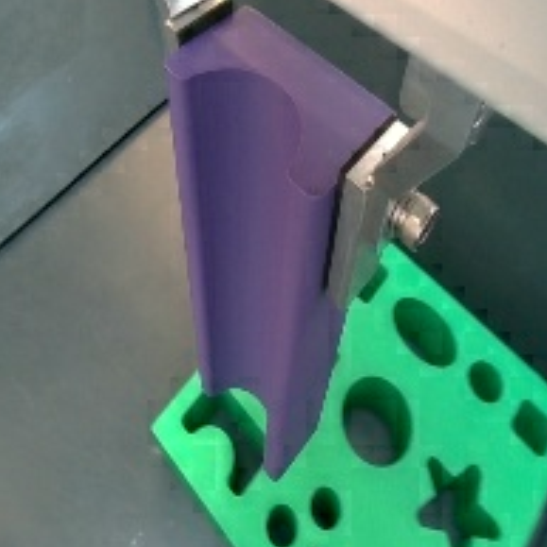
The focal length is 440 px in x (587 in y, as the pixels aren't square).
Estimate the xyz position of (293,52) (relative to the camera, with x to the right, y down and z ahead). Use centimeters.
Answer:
(0.6, -4.8, 12.9)

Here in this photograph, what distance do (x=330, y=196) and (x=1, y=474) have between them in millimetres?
362

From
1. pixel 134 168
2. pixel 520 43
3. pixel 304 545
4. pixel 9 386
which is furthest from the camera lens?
pixel 134 168

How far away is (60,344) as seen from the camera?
0.397 m

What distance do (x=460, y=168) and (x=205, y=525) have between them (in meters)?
0.307

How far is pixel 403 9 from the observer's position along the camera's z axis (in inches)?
3.07

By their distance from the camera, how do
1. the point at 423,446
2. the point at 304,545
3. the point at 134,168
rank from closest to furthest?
the point at 304,545, the point at 423,446, the point at 134,168

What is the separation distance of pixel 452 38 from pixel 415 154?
31mm

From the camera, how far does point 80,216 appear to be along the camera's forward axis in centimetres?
45.8

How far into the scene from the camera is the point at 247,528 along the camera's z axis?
0.294 m

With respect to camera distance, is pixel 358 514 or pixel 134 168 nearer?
pixel 358 514

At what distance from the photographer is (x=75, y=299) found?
0.416 m

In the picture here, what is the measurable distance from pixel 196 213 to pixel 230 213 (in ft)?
0.039

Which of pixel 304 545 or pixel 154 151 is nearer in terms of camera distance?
pixel 304 545

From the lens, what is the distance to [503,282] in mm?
401

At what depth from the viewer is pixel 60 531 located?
33.1 cm

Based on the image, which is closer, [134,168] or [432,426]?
[432,426]

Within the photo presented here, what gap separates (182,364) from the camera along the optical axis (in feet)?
1.297

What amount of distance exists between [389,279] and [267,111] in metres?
0.278

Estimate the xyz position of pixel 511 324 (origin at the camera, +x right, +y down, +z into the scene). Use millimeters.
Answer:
(217, 35, 412)

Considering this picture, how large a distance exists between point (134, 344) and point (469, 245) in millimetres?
313

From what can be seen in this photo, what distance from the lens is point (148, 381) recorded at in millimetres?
387

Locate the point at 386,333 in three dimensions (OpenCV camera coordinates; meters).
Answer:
(0.092, 0.036, 0.362)
